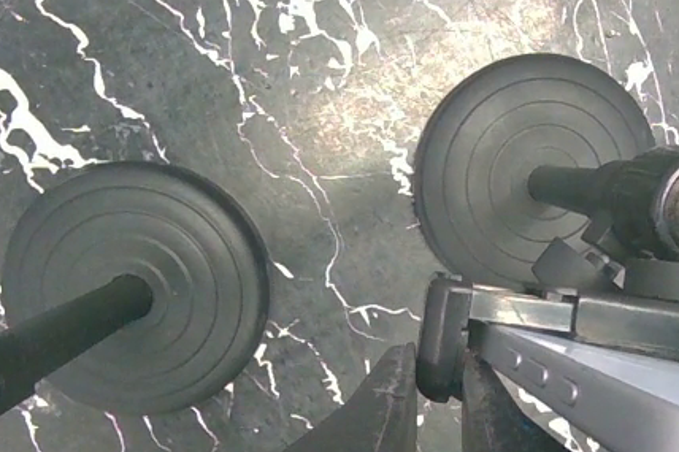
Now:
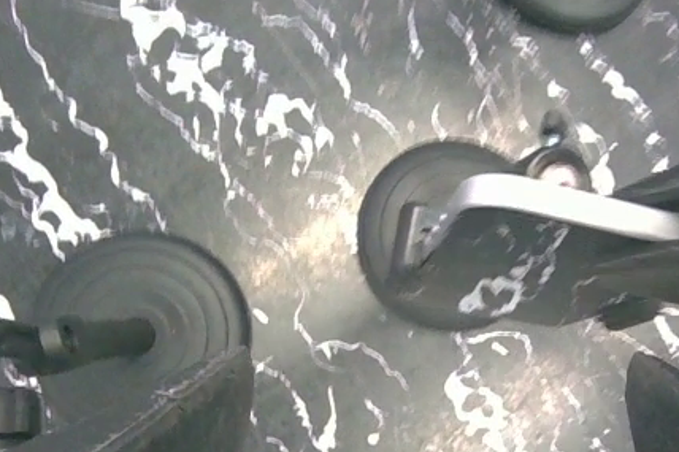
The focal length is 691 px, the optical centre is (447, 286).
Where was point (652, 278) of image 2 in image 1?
moved
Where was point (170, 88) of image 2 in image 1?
out of view
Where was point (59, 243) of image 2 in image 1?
[34, 171]
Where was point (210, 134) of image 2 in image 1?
[218, 30]
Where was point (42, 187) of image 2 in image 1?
[8, 100]
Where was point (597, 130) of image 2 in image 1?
out of view
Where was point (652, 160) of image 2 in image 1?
out of view
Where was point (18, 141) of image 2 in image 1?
out of view
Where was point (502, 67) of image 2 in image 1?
out of view
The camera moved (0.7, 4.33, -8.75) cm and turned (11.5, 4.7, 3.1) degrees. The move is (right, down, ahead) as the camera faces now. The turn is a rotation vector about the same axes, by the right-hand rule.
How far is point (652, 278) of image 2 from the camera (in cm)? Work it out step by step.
Same point in image 1: it moved, so can't triangulate
Depth by eye ~ 15.9 cm
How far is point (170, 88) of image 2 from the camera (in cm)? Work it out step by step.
Same point in image 1: out of view, so can't triangulate
Depth by eye ~ 38.4 cm
